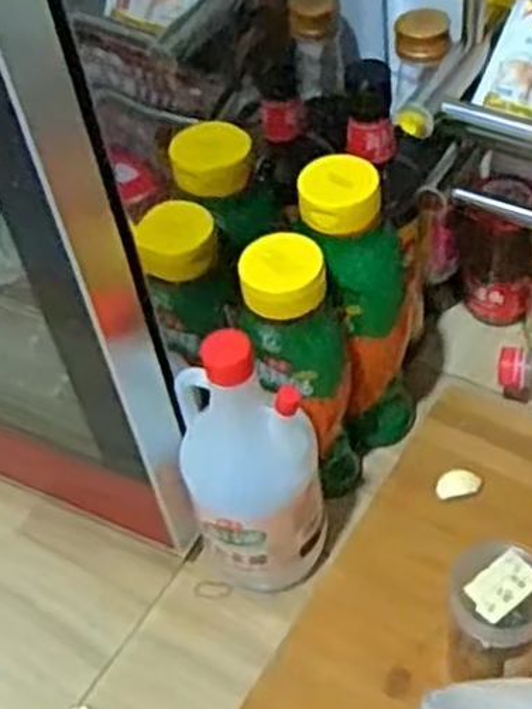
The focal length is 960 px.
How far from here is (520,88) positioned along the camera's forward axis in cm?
60.2

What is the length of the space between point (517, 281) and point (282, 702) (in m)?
0.38

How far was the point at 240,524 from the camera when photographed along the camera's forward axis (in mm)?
626

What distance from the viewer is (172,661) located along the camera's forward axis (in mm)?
688

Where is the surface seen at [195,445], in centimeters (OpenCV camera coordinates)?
(-4.4, 5.7, 63.1)

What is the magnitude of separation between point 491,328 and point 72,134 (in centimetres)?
48.4

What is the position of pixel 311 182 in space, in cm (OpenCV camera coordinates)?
(2.9, -11.0, 60.8)

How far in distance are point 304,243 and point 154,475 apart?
0.606 feet

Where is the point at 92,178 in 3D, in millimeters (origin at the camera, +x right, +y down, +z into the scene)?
(-83, -86, 474)

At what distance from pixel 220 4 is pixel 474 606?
0.48m

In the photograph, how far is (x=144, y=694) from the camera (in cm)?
67.5

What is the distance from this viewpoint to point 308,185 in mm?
608

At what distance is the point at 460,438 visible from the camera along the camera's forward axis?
72.3 cm

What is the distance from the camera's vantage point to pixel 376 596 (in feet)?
2.21

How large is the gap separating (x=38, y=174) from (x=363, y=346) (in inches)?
12.83

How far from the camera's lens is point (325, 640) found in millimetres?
660

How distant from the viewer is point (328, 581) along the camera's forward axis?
2.222ft

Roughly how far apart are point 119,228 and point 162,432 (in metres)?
0.17
